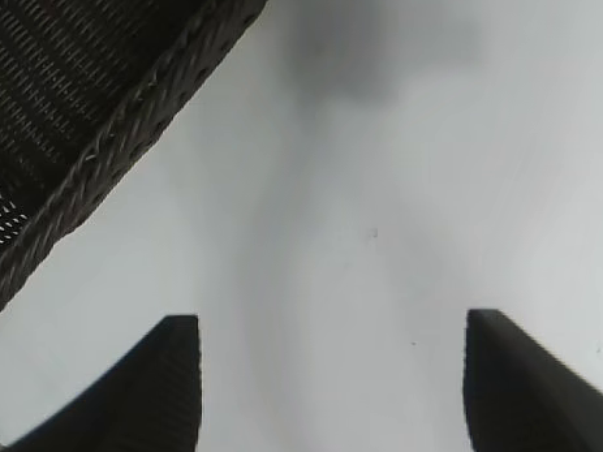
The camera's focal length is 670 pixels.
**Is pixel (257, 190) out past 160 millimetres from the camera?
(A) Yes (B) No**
(A)

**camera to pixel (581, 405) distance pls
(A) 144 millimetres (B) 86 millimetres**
(B)

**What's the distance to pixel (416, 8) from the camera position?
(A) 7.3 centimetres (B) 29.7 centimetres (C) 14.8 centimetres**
(B)

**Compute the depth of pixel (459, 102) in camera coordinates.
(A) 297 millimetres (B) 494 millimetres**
(A)

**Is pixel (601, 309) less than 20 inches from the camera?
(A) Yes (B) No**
(A)

